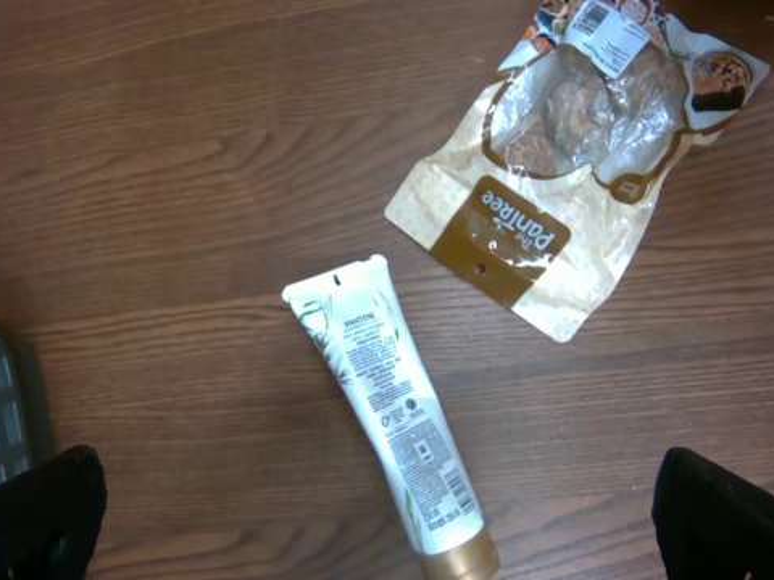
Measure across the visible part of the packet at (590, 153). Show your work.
Physical size ≈ 13.9 cm
Opposite edges: (493, 84), (656, 200)
Size in the image = √((656 − 493)² + (200 − 84)²) = 200 px
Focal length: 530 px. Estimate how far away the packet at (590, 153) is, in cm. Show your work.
Depth = focal length × physical size / size in the image = 530 × 13.9 / 200 = 36.8 cm
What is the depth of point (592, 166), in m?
0.341
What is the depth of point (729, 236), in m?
0.357
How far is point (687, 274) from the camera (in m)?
0.357
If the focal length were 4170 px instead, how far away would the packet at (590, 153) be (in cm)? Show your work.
Depth = focal length × physical size / size in the image = 4170 × 13.9 / 200 = 289.8 cm
